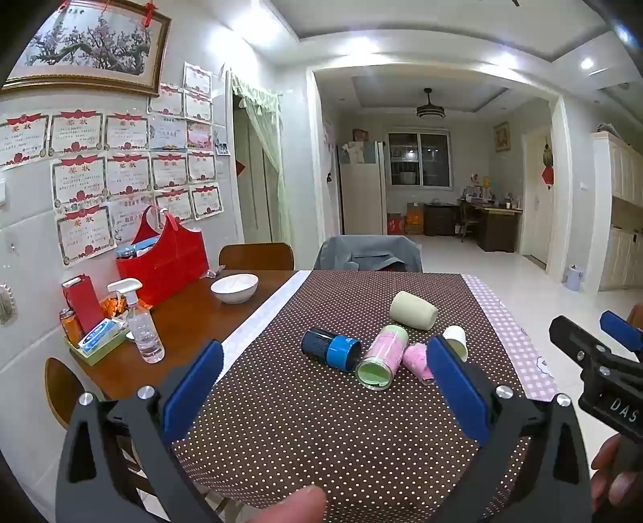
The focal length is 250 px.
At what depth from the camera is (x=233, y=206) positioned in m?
1.661

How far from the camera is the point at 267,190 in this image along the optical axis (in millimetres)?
2488

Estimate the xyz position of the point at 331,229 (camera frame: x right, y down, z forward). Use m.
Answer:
(0.106, -0.515, 3.081)

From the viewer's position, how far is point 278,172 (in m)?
2.363

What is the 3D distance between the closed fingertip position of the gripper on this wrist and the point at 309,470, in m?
0.270

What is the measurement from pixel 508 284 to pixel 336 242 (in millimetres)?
2285

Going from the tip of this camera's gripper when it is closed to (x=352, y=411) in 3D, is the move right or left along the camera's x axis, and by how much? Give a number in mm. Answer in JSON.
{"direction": "right", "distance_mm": 48}

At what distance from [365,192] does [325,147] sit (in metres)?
1.313

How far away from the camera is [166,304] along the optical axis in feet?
2.605

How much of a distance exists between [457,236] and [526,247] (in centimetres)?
152.3

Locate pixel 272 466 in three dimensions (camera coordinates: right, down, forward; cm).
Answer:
(-7.1, 27.5, 26.1)

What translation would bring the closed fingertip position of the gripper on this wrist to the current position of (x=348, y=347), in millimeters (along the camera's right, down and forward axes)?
(46, 105, 303)

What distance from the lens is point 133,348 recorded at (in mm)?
526

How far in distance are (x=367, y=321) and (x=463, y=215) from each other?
4428mm

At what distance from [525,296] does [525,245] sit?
1.761 metres

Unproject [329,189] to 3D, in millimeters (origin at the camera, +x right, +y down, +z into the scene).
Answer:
(75, -995, 2955)

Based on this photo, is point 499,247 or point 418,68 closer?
point 418,68

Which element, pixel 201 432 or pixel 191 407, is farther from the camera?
pixel 201 432

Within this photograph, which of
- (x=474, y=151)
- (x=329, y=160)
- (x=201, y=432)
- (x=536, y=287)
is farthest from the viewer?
(x=474, y=151)

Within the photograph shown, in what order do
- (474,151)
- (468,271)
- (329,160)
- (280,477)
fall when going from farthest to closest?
(474,151) → (329,160) → (468,271) → (280,477)

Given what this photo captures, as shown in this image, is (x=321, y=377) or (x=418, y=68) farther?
(x=418, y=68)

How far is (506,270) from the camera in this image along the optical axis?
2.601 m

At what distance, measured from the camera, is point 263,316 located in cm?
69.0

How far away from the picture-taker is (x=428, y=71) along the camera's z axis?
186.7 cm

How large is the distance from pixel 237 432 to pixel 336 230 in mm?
3315

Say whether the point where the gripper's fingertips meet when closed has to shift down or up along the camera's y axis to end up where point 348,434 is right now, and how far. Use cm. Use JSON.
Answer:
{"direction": "down", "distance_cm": 21.5}

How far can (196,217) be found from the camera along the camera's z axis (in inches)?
50.66
